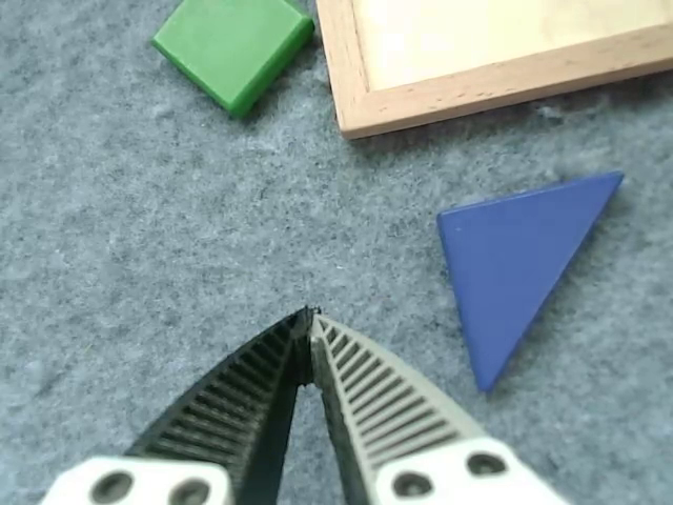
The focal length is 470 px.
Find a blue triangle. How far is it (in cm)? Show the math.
Position in the image: (510, 246)
Edge pixels: (441, 213), (554, 284)
Apparent size = sqrt((554 - 441)**2 + (284 - 213)**2) = 133 px
Physical size ~ 3.2 cm
Distance from the camera = focal length * physical size / apparent size = 470 * 3.2 / 133 = 11.3 cm
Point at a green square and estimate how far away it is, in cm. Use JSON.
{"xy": [232, 46], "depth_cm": 13.5}
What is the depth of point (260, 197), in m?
0.14
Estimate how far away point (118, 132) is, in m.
0.15
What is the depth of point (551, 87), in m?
0.12
